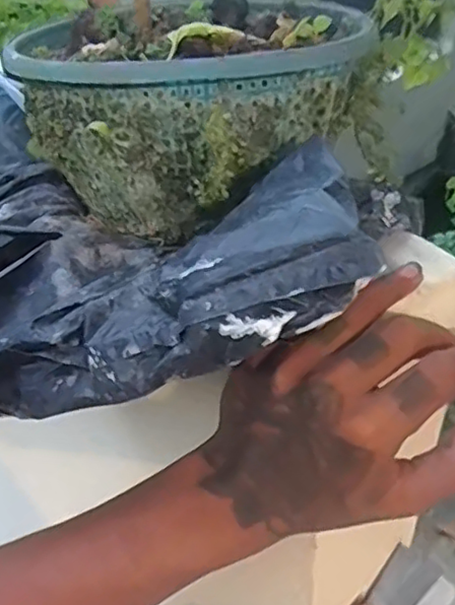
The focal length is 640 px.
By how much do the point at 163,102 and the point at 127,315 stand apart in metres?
0.094

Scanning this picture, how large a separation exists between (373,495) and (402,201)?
16.6 cm

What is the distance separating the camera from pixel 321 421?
0.837ft

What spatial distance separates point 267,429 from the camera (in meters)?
0.275

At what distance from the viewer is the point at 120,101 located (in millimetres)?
279

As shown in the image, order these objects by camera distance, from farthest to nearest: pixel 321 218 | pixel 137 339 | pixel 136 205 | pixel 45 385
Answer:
pixel 136 205, pixel 45 385, pixel 137 339, pixel 321 218

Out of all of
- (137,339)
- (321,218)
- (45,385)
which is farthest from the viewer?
(45,385)

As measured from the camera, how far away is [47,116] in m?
0.304

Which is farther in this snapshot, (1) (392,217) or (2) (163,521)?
(1) (392,217)

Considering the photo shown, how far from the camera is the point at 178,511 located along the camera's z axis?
299 millimetres

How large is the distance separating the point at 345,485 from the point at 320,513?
0.90 inches

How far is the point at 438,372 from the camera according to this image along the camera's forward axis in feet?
0.869

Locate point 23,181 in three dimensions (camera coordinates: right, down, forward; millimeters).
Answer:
(-121, -72, 379)

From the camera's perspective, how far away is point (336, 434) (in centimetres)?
25.4

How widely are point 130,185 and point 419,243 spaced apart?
163 millimetres

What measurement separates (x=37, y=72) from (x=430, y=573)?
15.60 inches

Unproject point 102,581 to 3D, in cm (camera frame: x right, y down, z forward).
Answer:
(-5.8, 12.8, 29.8)

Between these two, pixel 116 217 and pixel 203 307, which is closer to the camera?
pixel 203 307

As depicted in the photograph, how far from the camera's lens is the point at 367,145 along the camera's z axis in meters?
0.365

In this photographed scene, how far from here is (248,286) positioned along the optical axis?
0.736ft

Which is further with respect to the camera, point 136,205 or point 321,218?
point 136,205

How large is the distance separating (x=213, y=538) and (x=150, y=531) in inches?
1.15

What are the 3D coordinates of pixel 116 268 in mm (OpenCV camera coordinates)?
(-54, -17, 311)
